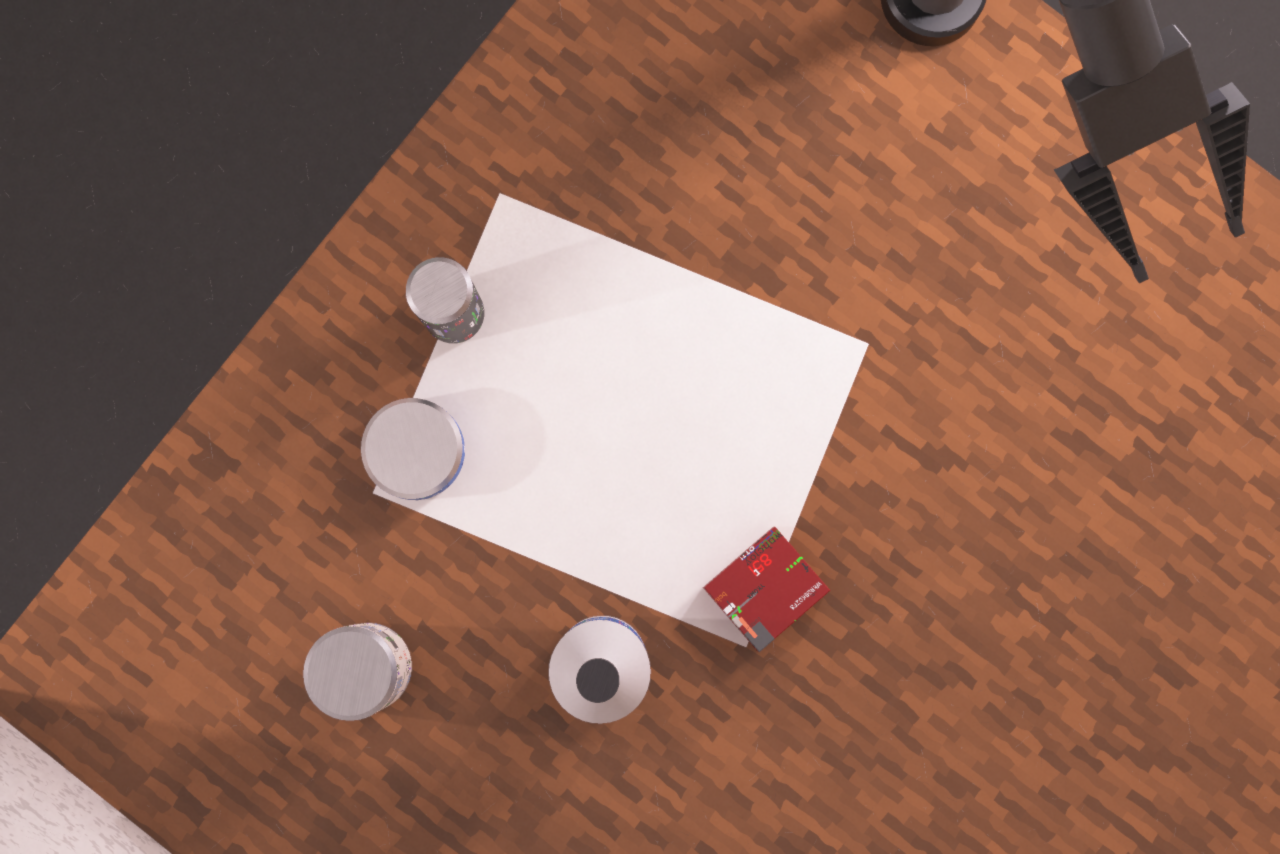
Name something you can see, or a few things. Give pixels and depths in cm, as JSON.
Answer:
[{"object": "can", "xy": [413, 449], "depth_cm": 154.8}, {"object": "bottle", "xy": [600, 670], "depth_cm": 127.2}]

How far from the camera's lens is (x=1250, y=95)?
2.44m

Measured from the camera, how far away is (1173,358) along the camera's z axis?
1597mm

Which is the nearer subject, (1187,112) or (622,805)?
(1187,112)

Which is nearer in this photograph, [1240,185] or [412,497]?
[1240,185]

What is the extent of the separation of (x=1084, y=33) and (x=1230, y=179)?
0.18 meters

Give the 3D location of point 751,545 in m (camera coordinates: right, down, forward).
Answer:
(0.095, 0.101, 1.572)

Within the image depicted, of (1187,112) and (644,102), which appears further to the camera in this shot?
(644,102)

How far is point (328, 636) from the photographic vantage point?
4.796 ft

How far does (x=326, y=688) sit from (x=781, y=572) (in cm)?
38.6

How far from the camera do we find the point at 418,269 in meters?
1.46

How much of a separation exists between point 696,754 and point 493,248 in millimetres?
466

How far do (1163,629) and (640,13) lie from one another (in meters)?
0.70

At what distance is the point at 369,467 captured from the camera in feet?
5.07

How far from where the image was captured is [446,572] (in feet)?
5.17

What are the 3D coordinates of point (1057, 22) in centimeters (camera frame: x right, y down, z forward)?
(36.5, -35.4, 161.9)

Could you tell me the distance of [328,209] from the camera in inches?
95.23

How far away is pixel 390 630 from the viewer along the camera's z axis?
1556 mm
